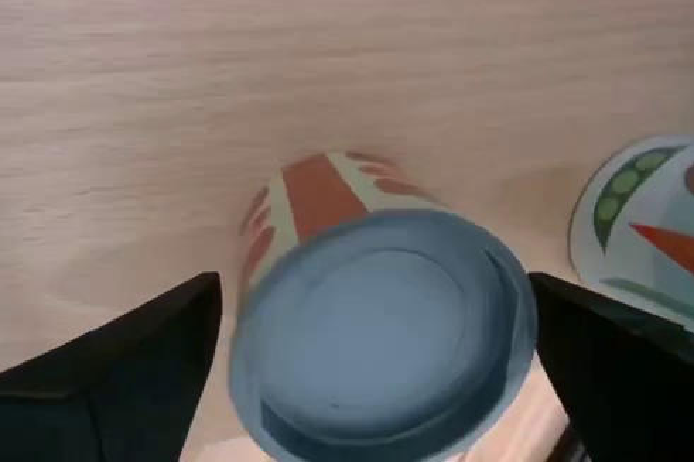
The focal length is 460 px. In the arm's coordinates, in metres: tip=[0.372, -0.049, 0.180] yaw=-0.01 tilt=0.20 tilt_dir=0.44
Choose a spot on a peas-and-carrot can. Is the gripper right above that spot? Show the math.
Peas-and-carrot can: at (679, 236)
Spot straight below the gripper: (379, 288)
Gap right in the image ≈ 0.082 m
Gap up in the image ≈ 0.009 m
Image right, in the arm's axes = (cos(yaw), sin(yaw)) = (cos(-0.01), sin(-0.01)) = (1.000, -0.010)
Image up, in the arm's axes = (-sin(yaw), cos(yaw)) = (0.010, 1.000)
Move = gap right * image right + gap up * image up = 0.082 * (1.000, -0.010) + 0.009 * (0.010, 1.000) = (0.082, 0.008) m
New position = tip + move = (0.372, -0.049) + (0.082, 0.008) = (0.454, -0.041) m
Distance to move = sqrt(0.082^2 + 0.008^2) = 0.082 m
Lined up (within 0.02 m)? 0.082 >= 0.02, so no
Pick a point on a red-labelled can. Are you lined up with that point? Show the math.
Red-labelled can: at (373, 328)
Spot straight below the gripper: (379, 288)
Gap right in the image ≈ -0.004 m
Gap up in the image ≈ -0.003 m
Image right, in the arm's axes = (cos(yaw), sin(yaw)) = (cos(-0.01), sin(-0.01)) = (1.000, -0.010)
Image up, in the arm's axes = (-sin(yaw), cos(yaw)) = (0.010, 1.000)
Move = gap right * image right + gap up * image up = -0.004 * (1.000, -0.010) + (-0.003) * (0.010, 1.000) = (-0.004, -0.003) m
New position = tip + move = (0.372, -0.049) + (-0.004, -0.003) = (0.368, -0.052) m
Distance to move = sqrt((-0.004)^2 + (-0.003)^2) = 0.005 m
Lined up (within 0.02 m)? 0.005 < 0.02, so yes
